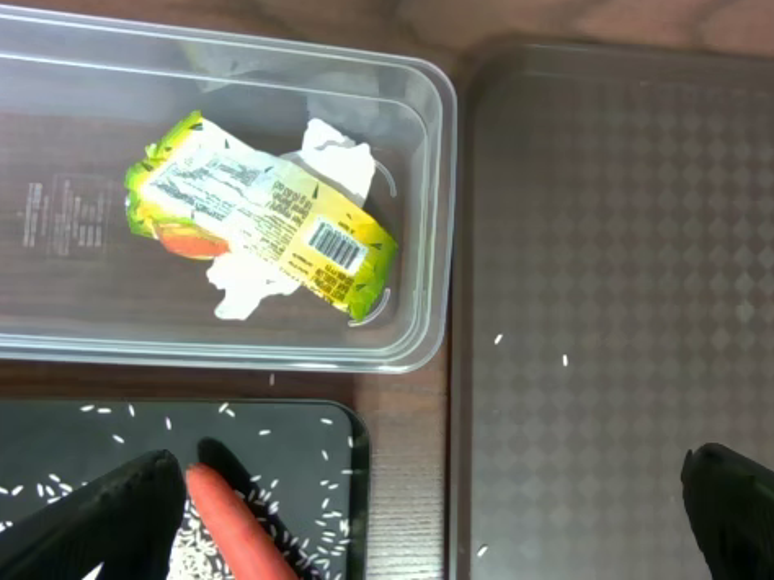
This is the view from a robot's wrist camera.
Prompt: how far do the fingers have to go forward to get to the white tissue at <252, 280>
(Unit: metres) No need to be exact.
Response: The white tissue at <252, 280> is 0.19 metres ahead.

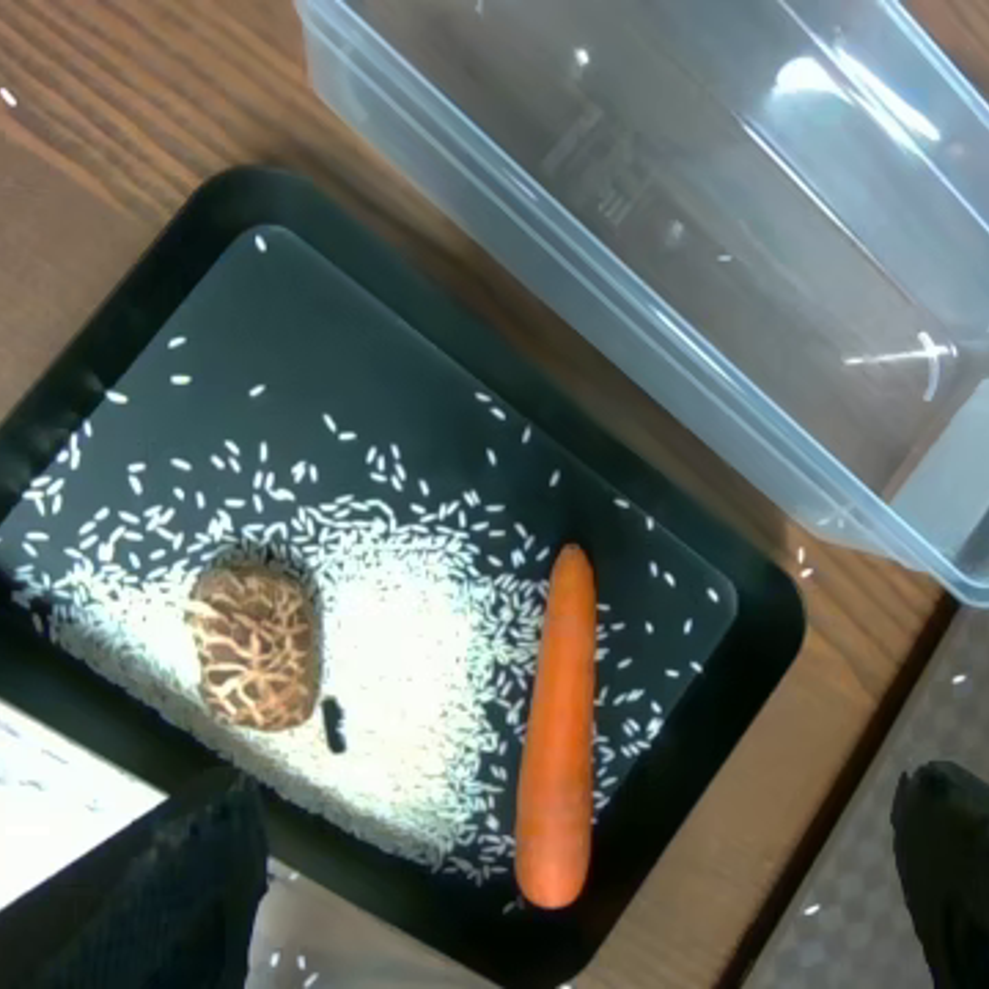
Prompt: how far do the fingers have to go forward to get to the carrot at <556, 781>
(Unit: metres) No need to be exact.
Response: The carrot at <556, 781> is 0.19 metres ahead.

